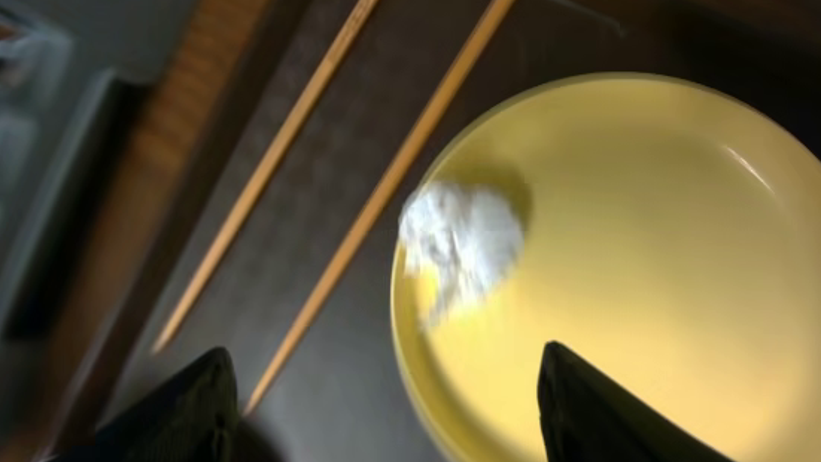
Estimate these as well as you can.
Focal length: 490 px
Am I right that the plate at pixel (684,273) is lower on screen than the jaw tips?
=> no
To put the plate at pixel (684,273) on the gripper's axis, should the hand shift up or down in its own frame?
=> down
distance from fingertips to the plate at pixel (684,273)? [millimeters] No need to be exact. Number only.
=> 179
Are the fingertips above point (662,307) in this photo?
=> no
